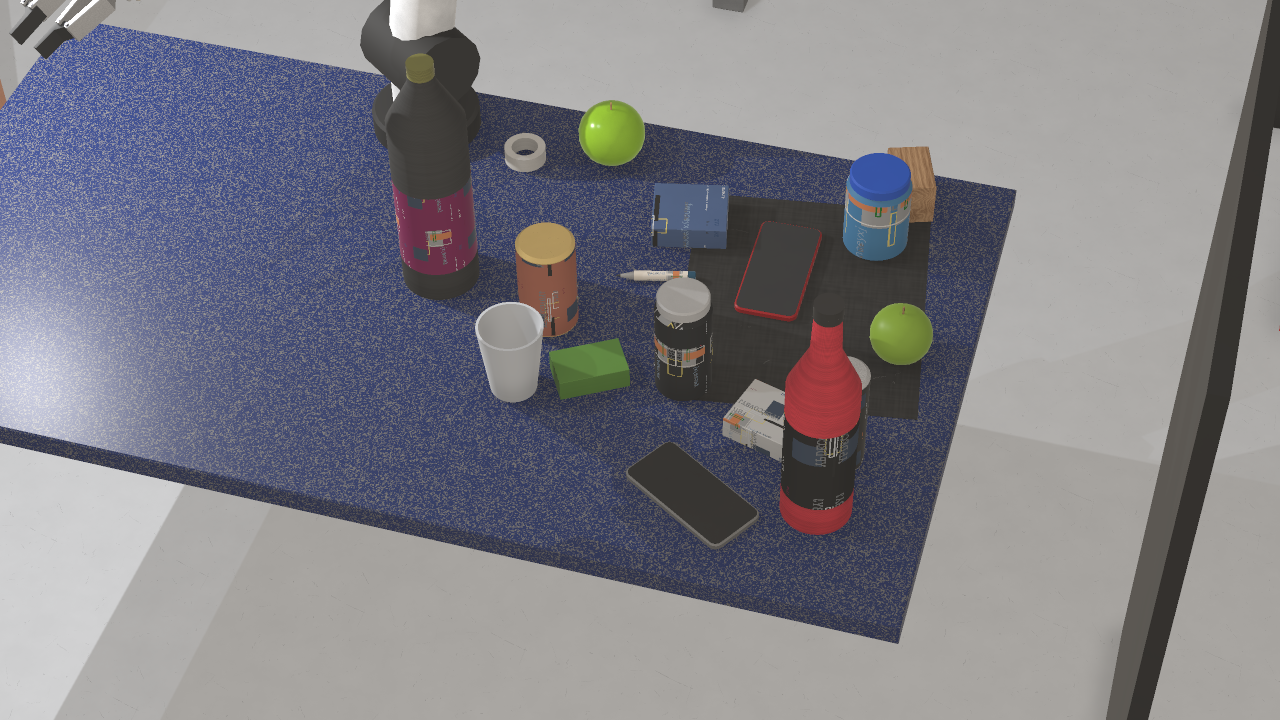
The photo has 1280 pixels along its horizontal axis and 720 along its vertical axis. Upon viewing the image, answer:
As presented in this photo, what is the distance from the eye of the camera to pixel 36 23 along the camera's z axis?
2415mm

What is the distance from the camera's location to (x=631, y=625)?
330.4 centimetres

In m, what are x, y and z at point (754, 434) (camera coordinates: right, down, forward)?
(0.122, 0.079, 2.454)

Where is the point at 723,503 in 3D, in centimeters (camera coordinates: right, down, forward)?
(8.7, 15.0, 241.1)

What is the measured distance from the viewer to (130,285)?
2.66m

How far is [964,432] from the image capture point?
3.55 metres

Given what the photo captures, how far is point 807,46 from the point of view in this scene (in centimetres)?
419.7

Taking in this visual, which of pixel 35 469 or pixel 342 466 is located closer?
pixel 342 466

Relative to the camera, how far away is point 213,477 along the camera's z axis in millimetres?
2462

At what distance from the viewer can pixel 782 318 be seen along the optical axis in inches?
102.39

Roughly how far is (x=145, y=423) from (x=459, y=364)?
1.140ft

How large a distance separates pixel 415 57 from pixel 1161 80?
2048mm

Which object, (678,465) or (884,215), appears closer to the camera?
(678,465)

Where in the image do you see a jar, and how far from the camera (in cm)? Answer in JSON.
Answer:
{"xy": [877, 207], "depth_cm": 260.1}

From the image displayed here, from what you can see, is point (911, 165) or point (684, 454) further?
point (911, 165)

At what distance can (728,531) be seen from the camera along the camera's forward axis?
2386 millimetres

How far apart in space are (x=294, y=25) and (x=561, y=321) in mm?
1862

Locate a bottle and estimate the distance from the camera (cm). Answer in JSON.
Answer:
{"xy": [432, 185], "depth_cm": 250.8}

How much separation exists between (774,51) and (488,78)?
1.707 feet
